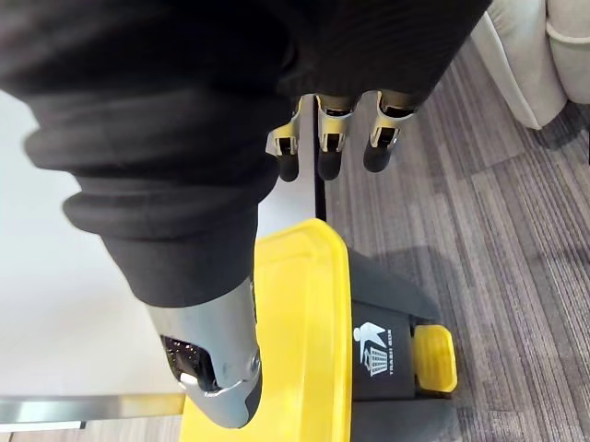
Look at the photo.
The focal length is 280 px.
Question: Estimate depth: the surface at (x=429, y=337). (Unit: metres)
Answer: roughly 0.559 m

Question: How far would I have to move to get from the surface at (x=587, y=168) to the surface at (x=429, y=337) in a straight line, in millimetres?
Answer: roughly 432 mm

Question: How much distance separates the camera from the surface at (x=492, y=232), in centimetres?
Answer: roughly 59.0 cm

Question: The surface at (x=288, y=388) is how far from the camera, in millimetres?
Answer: roughly 314 mm

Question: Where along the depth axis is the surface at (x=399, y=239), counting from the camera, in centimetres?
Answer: roughly 74.9 cm

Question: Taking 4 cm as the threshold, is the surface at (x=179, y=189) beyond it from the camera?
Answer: yes

